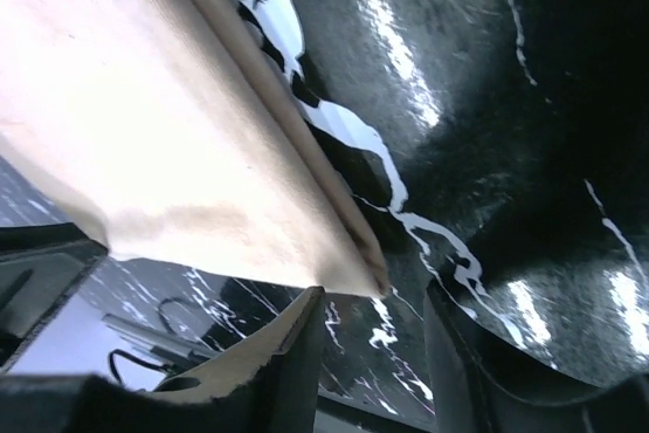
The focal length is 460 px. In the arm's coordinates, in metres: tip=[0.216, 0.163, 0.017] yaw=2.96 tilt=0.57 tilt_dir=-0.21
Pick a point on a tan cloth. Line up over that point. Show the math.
Tan cloth: at (133, 119)
Where the gripper would land: (376, 295)
Error right in the image ≈ -0.091 m
Error up in the image ≈ 0.038 m
Image right, in the arm's axes = (cos(yaw), sin(yaw)) = (cos(2.96), sin(2.96)) = (-0.984, 0.181)
Image up, in the arm's axes = (-sin(yaw), cos(yaw)) = (-0.181, -0.984)
Move = error right × image right + error up × image up = -0.091 × (-0.984, 0.181) + 0.038 × (-0.181, -0.984) = (0.083, -0.054) m
New position = tip + move = (0.216, 0.163) + (0.083, -0.054) = (0.299, 0.109) m
Distance to move = √(0.083² + (-0.054)²) = 0.099 m
Lined up already (within 0.02 m)? 0.099 ≥ 0.02, so no
